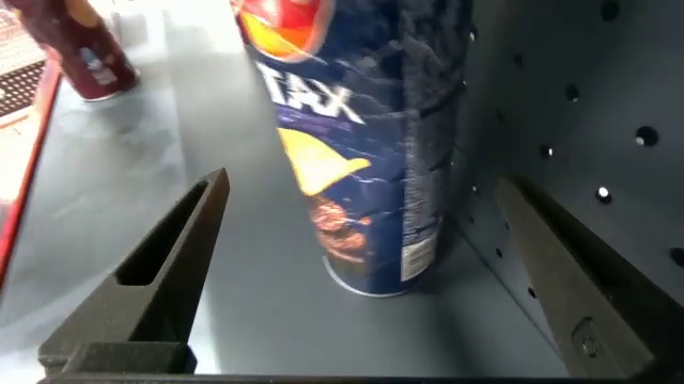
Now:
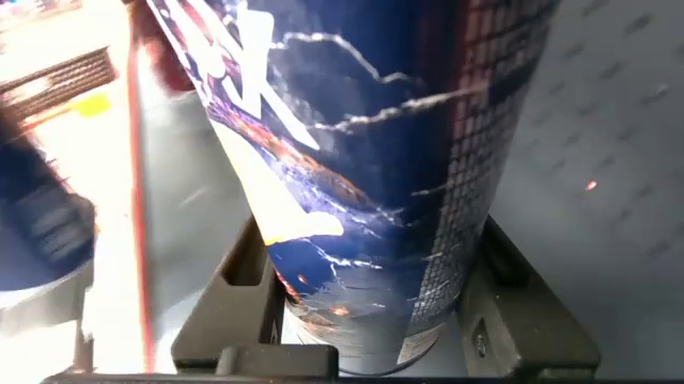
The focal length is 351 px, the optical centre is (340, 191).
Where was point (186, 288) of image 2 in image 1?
[40, 293]
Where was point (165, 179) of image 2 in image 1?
[56, 181]
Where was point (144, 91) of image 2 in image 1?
[64, 93]
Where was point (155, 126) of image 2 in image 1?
[64, 128]
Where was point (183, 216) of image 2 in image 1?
[61, 218]
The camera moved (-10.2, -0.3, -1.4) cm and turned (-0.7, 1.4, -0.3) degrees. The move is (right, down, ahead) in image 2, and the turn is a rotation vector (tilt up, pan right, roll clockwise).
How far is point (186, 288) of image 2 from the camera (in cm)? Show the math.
Same point in image 1: (40, 293)
Lens distortion: small
Without the rotation = (40, 293) rotated by (0.7, -1.4, 0.3) degrees = (25, 289)
Parallax in x = 25 − 186 = -161 px
Pixels from centre = 25 − 340 = -315 px
Depth = (focal length × move right − pixels from centre × move ahead) / parallax = (351 × (-10.2) − (-315) × (-1.4)) / (-161) = (-3580.2 − 441) / (-161) = -4021.2 / (-161) = 25.0 cm
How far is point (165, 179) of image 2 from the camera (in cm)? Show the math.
Same point in image 1: (56, 181)
Lens distortion: small
Without the rotation = (56, 181) rotated by (0.7, -1.4, 0.3) degrees = (41, 175)
Parallax in x = 41 − 165 = -124 px
Pixels from centre = 41 − 340 = -299 px
Depth = (focal length × move right − pixels from centre × move ahead) / parallax = (351 × (-10.2) − (-299) × (-1.4)) / (-124) = (-3580.2 − 418.6) / (-124) = -3998.8 / (-124) = 32.2 cm
